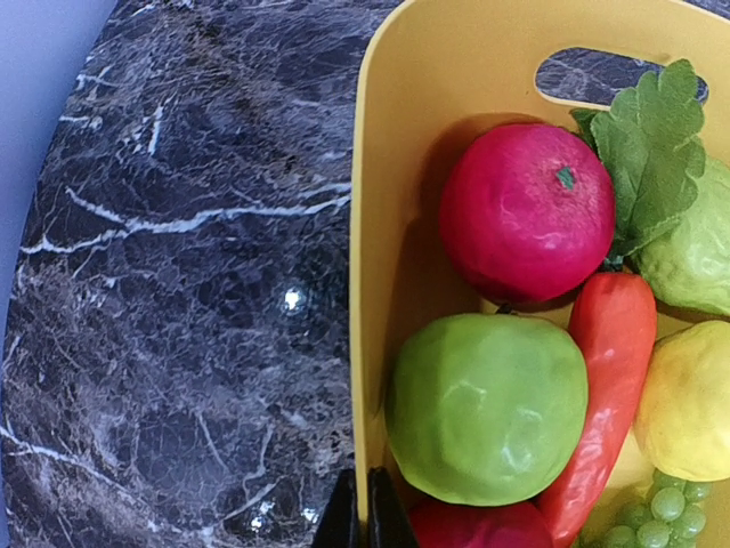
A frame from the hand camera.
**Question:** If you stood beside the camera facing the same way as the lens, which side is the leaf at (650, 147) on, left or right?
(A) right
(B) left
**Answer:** A

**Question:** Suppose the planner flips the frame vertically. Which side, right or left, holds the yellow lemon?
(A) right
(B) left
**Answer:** A

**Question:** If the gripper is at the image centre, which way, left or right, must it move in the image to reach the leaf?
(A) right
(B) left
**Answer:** A

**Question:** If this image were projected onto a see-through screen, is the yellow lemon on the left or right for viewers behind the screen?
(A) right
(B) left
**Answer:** B

